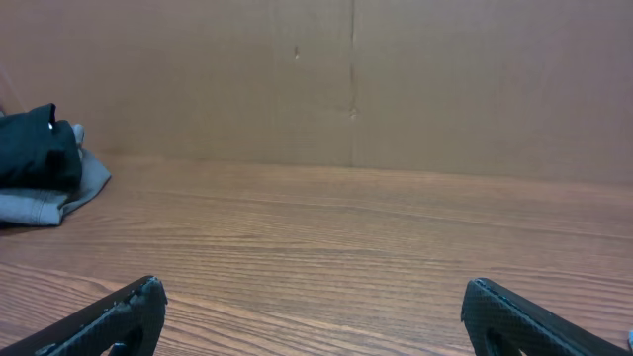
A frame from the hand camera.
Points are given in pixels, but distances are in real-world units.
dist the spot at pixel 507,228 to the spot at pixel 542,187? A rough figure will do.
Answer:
16 centimetres
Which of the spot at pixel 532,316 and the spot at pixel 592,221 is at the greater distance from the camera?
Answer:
The spot at pixel 592,221
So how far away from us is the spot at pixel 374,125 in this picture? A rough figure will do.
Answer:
60 centimetres
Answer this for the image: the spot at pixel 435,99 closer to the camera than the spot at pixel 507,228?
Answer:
No
